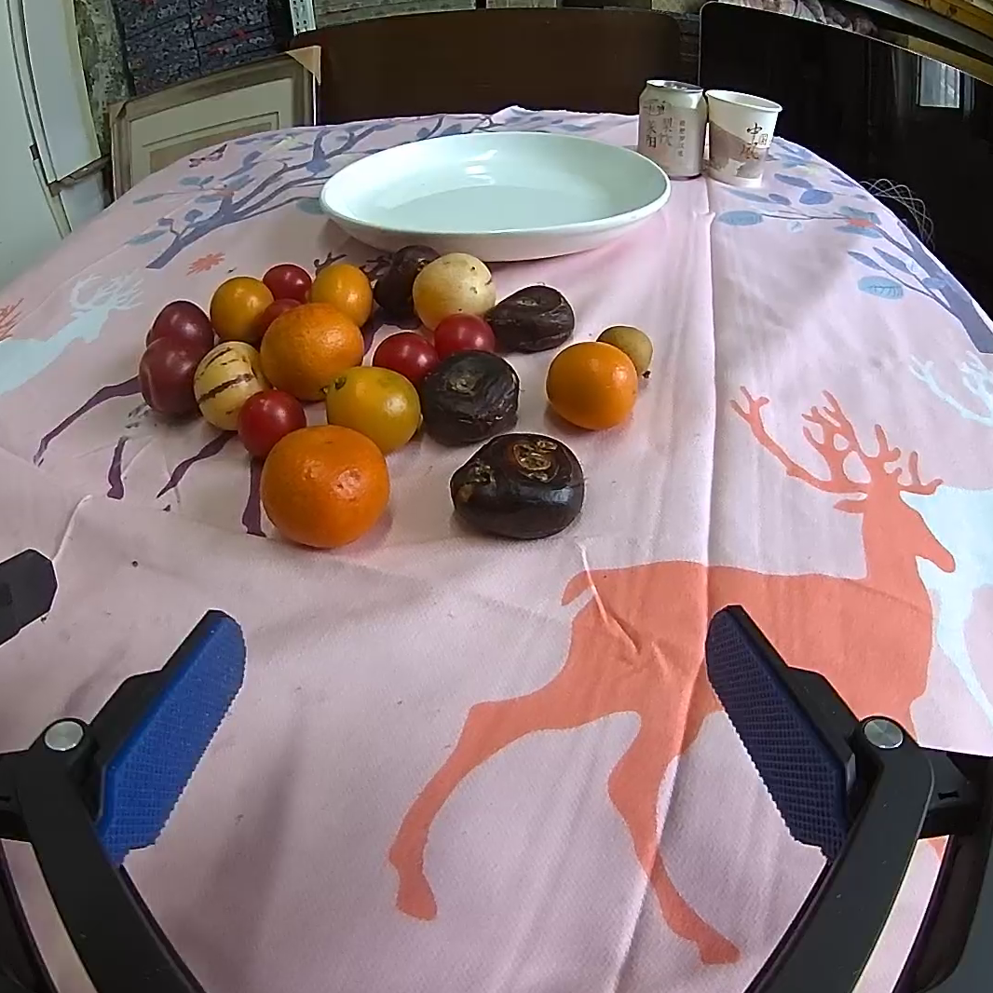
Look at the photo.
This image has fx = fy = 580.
<question>To pick up the dark brown fruit at pixel [534, 319], how wide is it across?</question>
<answer>1.6 inches</answer>
<question>How far is the white plate from me, looking through this camera?</question>
<answer>16.8 inches</answer>
<question>What's the depth of the paper cup in this frame?</question>
<answer>16.0 inches</answer>
